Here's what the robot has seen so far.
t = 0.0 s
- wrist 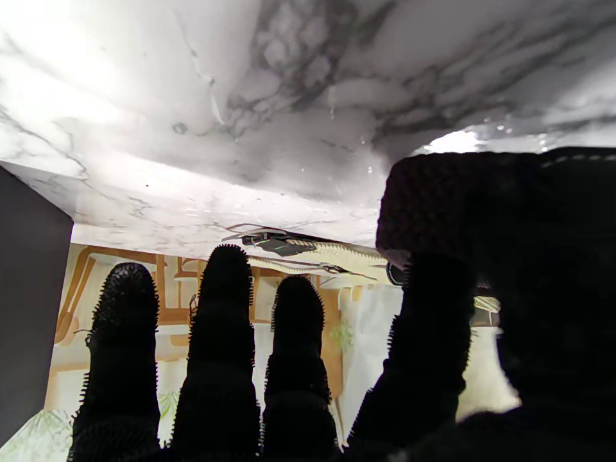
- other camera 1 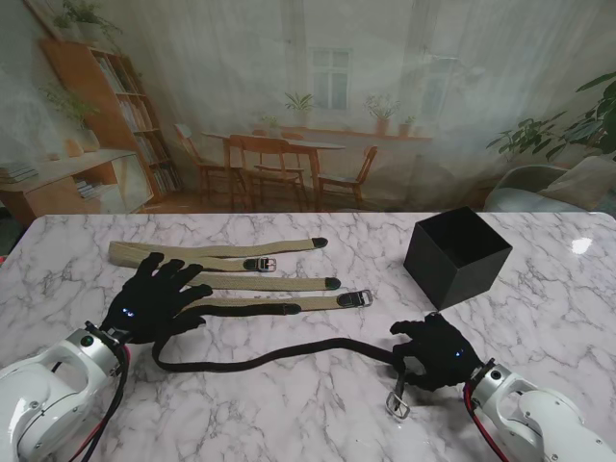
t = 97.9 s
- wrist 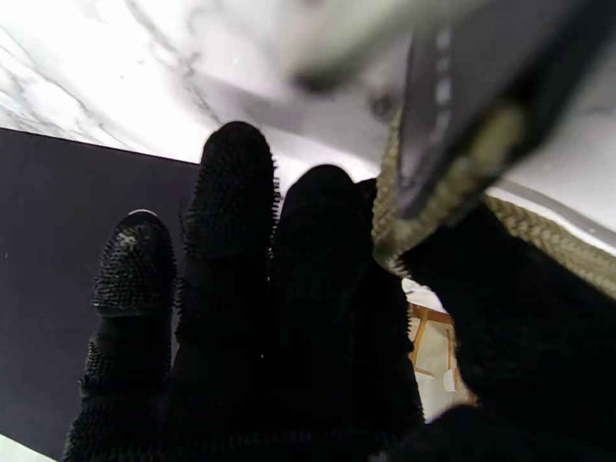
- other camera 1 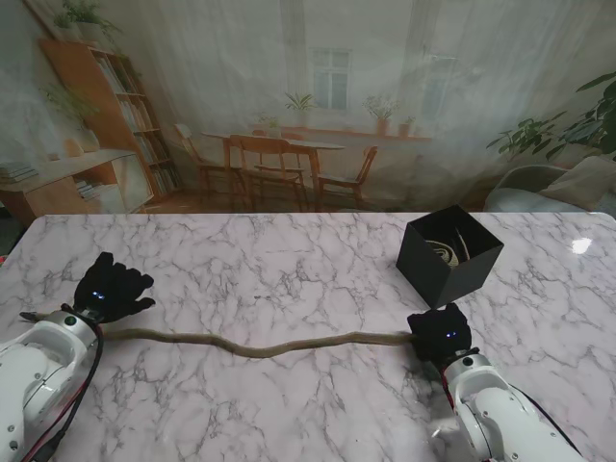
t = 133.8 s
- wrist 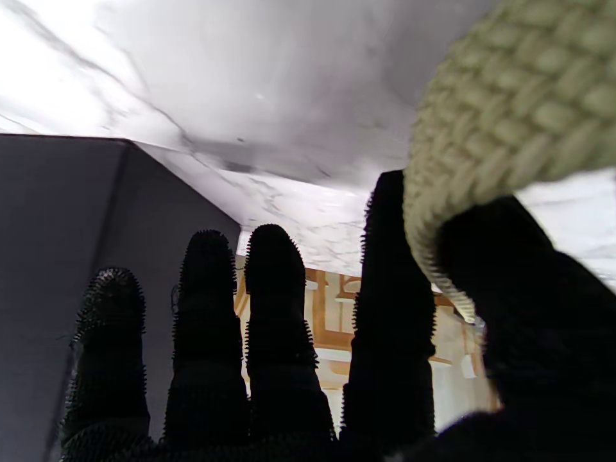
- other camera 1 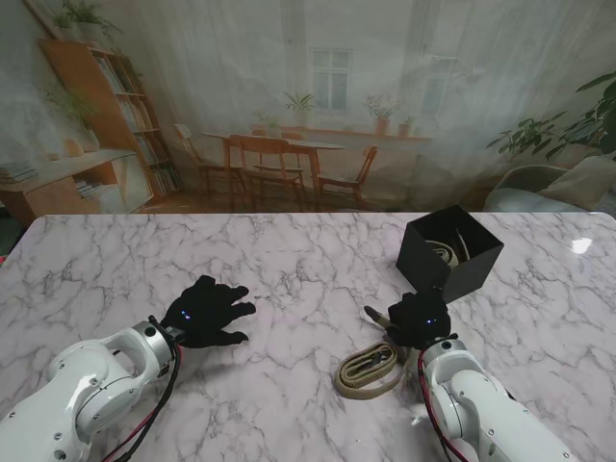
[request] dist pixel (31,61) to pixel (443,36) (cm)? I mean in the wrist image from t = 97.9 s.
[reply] 12.3
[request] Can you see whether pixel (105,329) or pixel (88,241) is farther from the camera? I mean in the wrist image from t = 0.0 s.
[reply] pixel (88,241)
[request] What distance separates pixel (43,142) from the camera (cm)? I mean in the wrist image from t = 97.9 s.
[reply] 17.9
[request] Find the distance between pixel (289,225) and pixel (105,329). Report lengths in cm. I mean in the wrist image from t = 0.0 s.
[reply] 16.1
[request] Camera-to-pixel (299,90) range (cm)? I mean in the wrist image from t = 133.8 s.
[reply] 9.0
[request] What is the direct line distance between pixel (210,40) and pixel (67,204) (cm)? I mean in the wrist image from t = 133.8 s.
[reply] 9.7
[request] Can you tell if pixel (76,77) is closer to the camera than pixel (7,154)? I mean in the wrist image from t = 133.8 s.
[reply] Yes.
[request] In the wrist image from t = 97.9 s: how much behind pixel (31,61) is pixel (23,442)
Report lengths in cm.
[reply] 3.7
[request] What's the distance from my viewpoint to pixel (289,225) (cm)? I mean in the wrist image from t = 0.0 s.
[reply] 25.1
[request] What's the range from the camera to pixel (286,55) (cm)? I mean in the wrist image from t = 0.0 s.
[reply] 7.4
